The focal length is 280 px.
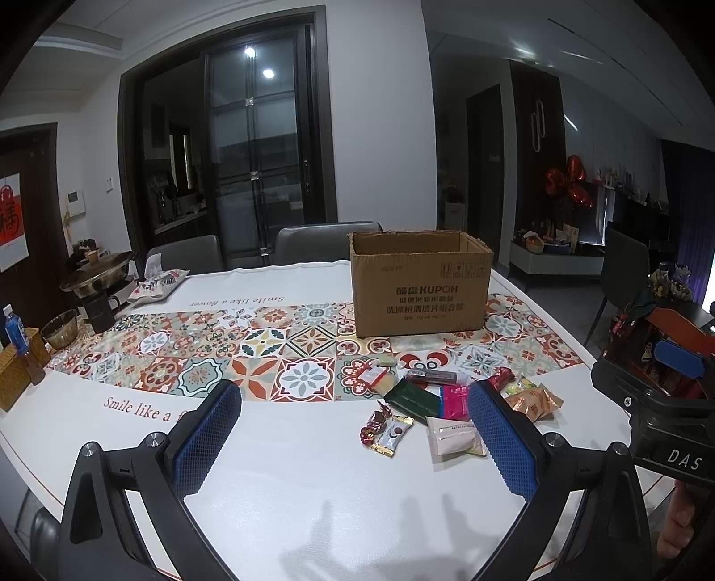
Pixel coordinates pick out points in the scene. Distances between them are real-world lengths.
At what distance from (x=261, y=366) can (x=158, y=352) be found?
25.2cm

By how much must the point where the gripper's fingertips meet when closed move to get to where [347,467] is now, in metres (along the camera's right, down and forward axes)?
(-0.007, 0.139, 0.126)

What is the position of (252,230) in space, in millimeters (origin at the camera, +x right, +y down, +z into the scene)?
(-666, -480, 1670)

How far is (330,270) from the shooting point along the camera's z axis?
795mm

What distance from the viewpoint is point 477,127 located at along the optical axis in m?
2.742

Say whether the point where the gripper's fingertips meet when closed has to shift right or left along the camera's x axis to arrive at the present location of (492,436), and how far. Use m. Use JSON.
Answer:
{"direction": "right", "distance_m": 0.050}

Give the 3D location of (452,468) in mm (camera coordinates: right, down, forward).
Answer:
(104, 175, 243)

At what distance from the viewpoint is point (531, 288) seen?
2.244 meters

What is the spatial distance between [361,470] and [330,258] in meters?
0.726

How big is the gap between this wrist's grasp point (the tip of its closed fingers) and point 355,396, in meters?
0.240

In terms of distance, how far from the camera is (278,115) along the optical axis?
1.335 meters

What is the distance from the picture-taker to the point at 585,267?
205.7 centimetres

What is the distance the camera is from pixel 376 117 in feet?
4.185

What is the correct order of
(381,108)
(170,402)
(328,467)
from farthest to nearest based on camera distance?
(381,108) → (170,402) → (328,467)

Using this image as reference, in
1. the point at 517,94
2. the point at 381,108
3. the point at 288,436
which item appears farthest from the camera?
the point at 517,94

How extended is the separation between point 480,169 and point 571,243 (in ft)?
5.103

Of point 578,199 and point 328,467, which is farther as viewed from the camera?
point 578,199

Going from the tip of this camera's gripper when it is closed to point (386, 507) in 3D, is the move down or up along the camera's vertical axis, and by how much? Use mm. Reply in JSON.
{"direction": "down", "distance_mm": 162}

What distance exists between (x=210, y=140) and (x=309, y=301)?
152.2 cm

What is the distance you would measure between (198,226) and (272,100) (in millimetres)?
1758

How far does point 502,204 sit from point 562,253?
85.5 centimetres

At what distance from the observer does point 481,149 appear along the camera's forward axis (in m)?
2.802

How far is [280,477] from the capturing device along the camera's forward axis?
0.802ft

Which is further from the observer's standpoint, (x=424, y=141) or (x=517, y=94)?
(x=517, y=94)

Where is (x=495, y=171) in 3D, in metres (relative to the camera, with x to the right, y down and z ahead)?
(1.609, -1.508, 2.574)

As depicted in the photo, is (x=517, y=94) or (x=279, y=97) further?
(x=517, y=94)

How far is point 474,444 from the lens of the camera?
0.249 m
